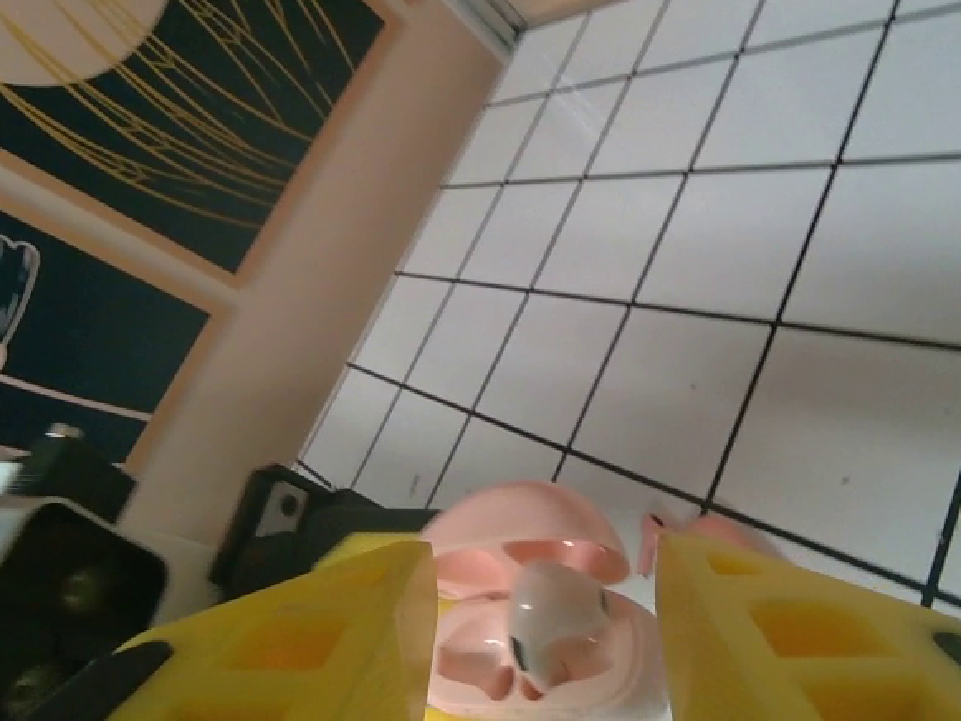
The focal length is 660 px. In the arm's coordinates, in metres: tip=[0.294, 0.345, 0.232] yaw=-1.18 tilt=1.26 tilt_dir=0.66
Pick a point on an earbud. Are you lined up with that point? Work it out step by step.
Earbud: pixel (556, 601)
Going straight down, the gripper lands at: (647, 615)
Offset right in the picture ≈ -0.010 m
Offset up in the picture ≈ 0.001 m
Picture right, in the arm's axes = (cos(yaw), sin(yaw)) = (cos(-1.18), sin(-1.18)) = (0.381, -0.925)
Picture up, in the arm's axes = (-sin(yaw), cos(yaw)) = (0.925, 0.381)
Move = offset right · picture right + offset up · picture up = -0.010 · (0.381, -0.925) + 0.001 · (0.925, 0.381) = (-0.003, 0.010) m
New position = tip + move = (0.294, 0.345) + (-0.003, 0.010) = (0.291, 0.355) m
Distance to move = √((-0.003)² + 0.010²) = 0.010 m
Lined up (within 0.02 m)? 0.010 < 0.02, so yes
